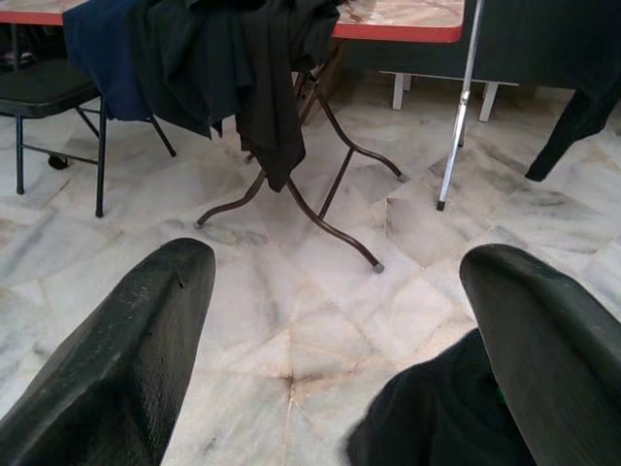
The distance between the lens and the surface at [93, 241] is 116.4 centimeters.
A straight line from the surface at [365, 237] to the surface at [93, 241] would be 80.8 centimeters long.
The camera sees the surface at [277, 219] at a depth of 120.8 centimeters.
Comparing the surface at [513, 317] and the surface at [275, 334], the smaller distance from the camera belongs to the surface at [513, 317].
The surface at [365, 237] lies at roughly 113.9 centimeters from the camera.
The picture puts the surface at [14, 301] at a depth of 100.5 centimeters.
